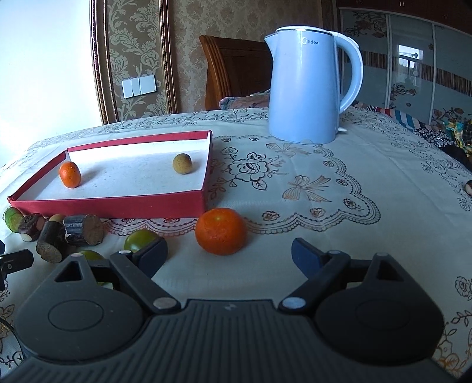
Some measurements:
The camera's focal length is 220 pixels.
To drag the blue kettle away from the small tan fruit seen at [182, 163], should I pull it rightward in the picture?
yes
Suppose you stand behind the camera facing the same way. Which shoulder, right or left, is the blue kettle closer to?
right
